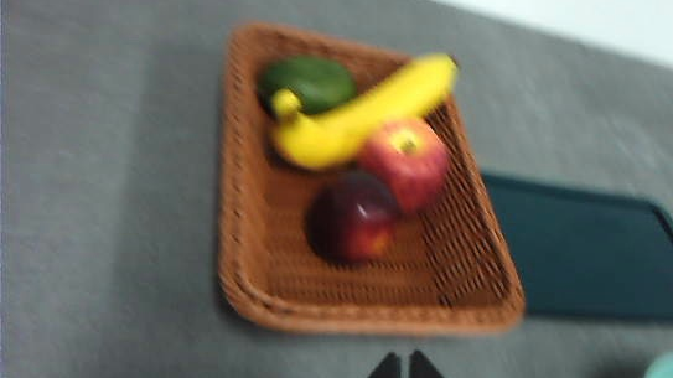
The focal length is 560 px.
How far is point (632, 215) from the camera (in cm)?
60.5
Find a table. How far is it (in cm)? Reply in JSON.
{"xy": [113, 343], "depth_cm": 32.1}
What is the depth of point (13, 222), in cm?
34.5
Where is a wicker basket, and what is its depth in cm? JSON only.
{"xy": [248, 301], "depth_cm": 30.0}
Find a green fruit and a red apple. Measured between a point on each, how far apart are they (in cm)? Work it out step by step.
Green fruit: pixel (309, 82), depth: about 44.7 cm
Red apple: pixel (407, 164), depth: about 40.5 cm
Gap in the image plane: about 10.4 cm
Depth gap = 44.7 - 40.5 = 4.2 cm
Distance = sqrt(gap in the image plane^2 + depth gap^2) = sqrt(10.4^2 + 4.2^2) = 11.2 cm
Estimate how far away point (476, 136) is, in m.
0.595
